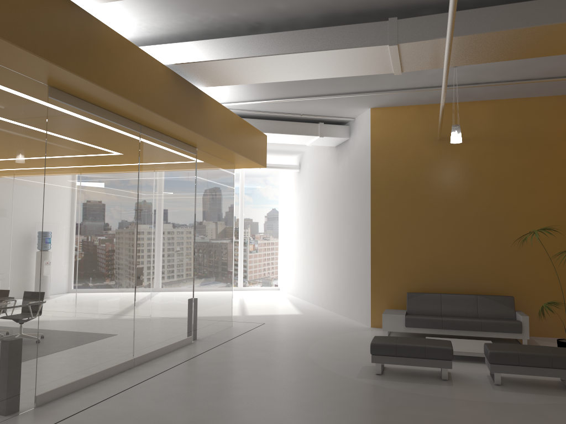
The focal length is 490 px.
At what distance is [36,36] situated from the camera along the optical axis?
4.30 metres

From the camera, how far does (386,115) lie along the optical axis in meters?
10.1

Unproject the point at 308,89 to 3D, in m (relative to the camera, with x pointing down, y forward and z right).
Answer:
(-2.25, 8.98, 0.46)

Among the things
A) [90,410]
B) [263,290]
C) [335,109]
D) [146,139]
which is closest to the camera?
[90,410]

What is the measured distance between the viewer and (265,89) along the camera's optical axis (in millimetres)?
9004

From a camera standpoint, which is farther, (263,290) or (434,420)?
(263,290)

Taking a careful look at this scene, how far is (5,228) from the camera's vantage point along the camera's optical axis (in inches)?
179

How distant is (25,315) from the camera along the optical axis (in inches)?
188

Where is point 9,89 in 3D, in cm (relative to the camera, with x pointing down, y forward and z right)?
(-115, 462, -258)

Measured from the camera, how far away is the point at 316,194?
13.7m

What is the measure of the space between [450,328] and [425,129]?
12.9 feet

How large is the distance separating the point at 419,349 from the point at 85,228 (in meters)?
4.28

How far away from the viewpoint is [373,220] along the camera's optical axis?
1001cm

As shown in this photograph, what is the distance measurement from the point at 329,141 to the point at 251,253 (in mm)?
7071

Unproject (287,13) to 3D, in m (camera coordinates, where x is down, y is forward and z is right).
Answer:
(-2.45, 6.04, 0.06)

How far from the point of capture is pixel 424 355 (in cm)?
608

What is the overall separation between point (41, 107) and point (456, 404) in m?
5.28

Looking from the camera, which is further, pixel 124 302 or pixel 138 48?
pixel 124 302

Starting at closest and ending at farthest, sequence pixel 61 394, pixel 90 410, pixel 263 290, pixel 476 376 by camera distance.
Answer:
pixel 90 410 → pixel 61 394 → pixel 476 376 → pixel 263 290

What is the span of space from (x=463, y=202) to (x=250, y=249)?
9406 millimetres

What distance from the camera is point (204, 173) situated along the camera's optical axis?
28.4ft

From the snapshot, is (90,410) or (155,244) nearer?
(90,410)

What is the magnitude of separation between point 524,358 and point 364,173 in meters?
5.42
